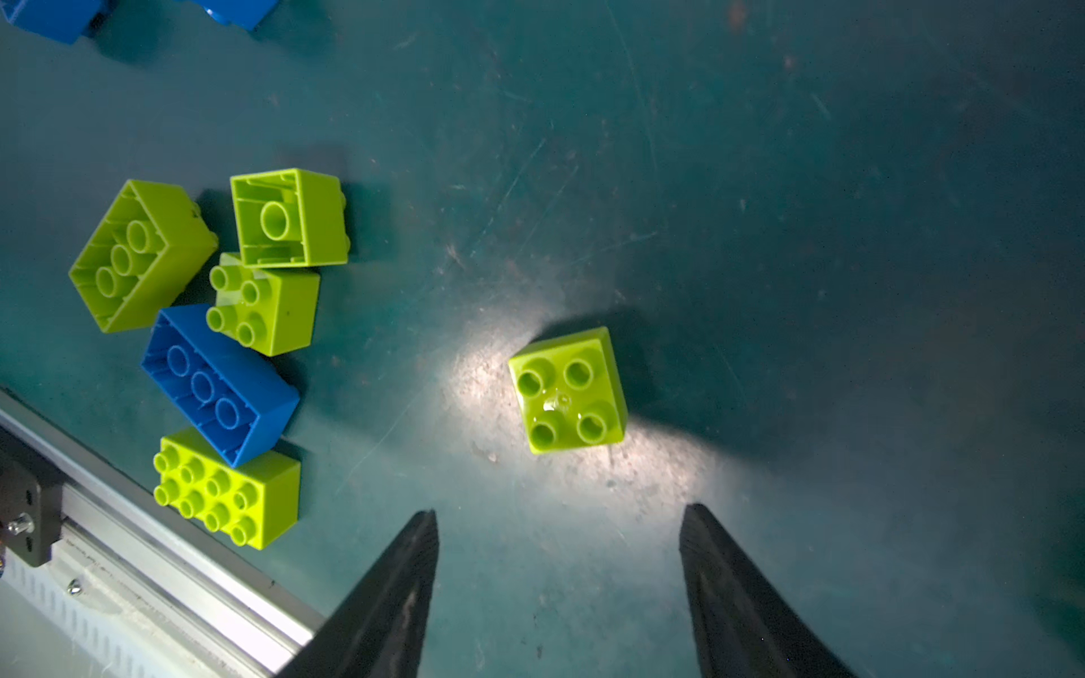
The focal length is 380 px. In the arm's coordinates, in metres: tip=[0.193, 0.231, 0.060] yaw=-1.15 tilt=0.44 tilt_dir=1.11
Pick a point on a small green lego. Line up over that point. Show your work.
Small green lego: pixel (152, 243)
Spot straight below the gripper: (578, 438)
Offset right in the picture ~ -0.180 m
Offset up in the picture ~ 0.068 m
Picture right, in the arm's axes = (cos(yaw), sin(yaw)) = (cos(-1.15), sin(-1.15)) = (0.408, -0.913)
Picture up, in the arm's axes = (-sin(yaw), cos(yaw)) = (0.913, 0.408)
Move = offset right * picture right + offset up * picture up = -0.180 * (0.408, -0.913) + 0.068 * (0.913, 0.408) = (-0.011, 0.192) m
Goal = tip + move = (0.193, 0.231) + (-0.011, 0.192) = (0.182, 0.423) m
Length of the move = sqrt((-0.011)**2 + 0.192**2) = 0.192 m
Lined up before moving (within 0.02 m)? 0.192 >= 0.02, so no
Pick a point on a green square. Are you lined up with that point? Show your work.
Green square: pixel (261, 312)
Spot straight below the gripper: (578, 438)
Offset right in the picture ~ -0.123 m
Offset up in the picture ~ 0.043 m
Picture right, in the arm's axes = (cos(yaw), sin(yaw)) = (cos(-1.15), sin(-1.15)) = (0.408, -0.913)
Picture up, in the arm's axes = (-sin(yaw), cos(yaw)) = (0.913, 0.408)
Move = offset right * picture right + offset up * picture up = -0.123 * (0.408, -0.913) + 0.043 * (0.913, 0.408) = (-0.011, 0.130) m
Goal = tip + move = (0.193, 0.231) + (-0.011, 0.130) = (0.182, 0.361) m
Length of the move = sqrt((-0.011)**2 + 0.130**2) = 0.130 m
Lined up (within 0.02 m)? 0.130 >= 0.02, so no
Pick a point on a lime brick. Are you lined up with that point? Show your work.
Lime brick: pixel (243, 500)
Spot straight below the gripper: (578, 438)
Offset right in the picture ~ -0.146 m
Offset up in the picture ~ -0.037 m
Picture right, in the arm's axes = (cos(yaw), sin(yaw)) = (cos(-1.15), sin(-1.15)) = (0.408, -0.913)
Picture up, in the arm's axes = (-sin(yaw), cos(yaw)) = (0.913, 0.408)
Move = offset right * picture right + offset up * picture up = -0.146 * (0.408, -0.913) + (-0.037) * (0.913, 0.408) = (-0.093, 0.118) m
Goal = tip + move = (0.193, 0.231) + (-0.093, 0.118) = (0.100, 0.349) m
Length of the move = sqrt((-0.093)**2 + 0.118**2) = 0.150 m
Lined up (within 0.02 m)? 0.150 >= 0.02, so no
